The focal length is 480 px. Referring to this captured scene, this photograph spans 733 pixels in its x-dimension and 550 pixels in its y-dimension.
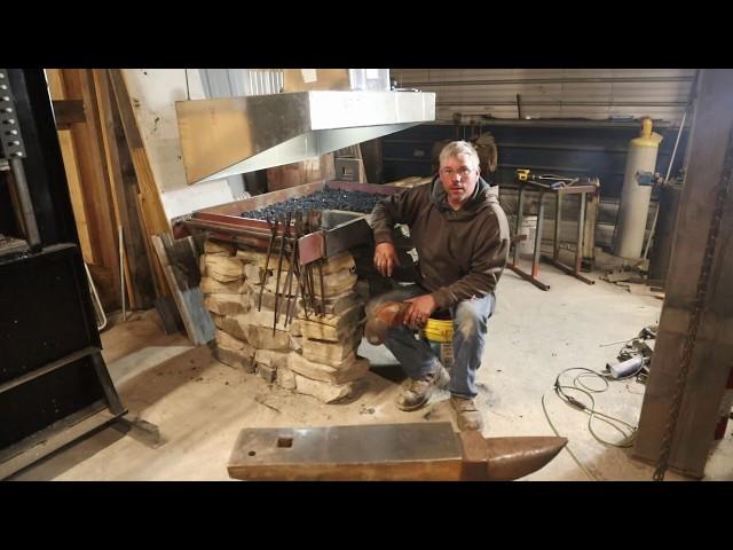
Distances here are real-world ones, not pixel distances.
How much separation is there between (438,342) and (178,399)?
67.9 inches

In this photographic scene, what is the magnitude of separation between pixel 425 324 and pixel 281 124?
1.38 m

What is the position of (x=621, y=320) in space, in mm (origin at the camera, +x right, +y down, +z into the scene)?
(2148, 381, 4027)

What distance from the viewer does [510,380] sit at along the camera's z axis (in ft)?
10.6

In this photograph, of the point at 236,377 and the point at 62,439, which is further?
the point at 236,377

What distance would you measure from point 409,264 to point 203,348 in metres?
1.75

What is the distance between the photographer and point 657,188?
15.2ft

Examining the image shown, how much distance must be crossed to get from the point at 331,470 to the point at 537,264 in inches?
149

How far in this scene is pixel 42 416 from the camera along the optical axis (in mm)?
2695

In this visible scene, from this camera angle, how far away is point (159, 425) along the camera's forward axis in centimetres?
287

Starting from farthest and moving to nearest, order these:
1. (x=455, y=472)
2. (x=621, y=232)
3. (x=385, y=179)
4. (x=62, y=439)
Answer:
(x=385, y=179), (x=621, y=232), (x=62, y=439), (x=455, y=472)

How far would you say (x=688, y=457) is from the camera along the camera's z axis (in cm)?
235

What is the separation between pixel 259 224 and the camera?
2926 mm

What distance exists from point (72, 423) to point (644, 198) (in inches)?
208

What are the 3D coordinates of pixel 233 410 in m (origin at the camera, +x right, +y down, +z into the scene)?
(-0.83, 0.85, 2.98)

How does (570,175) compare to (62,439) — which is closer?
(62,439)

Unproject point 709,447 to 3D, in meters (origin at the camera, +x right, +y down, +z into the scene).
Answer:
(1.65, 0.83, 2.29)

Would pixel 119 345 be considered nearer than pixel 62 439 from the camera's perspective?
No

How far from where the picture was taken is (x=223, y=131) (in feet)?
9.52

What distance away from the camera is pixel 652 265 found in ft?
15.8

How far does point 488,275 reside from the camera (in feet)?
8.79

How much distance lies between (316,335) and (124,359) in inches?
65.8

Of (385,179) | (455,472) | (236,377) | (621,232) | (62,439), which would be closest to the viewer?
(455,472)
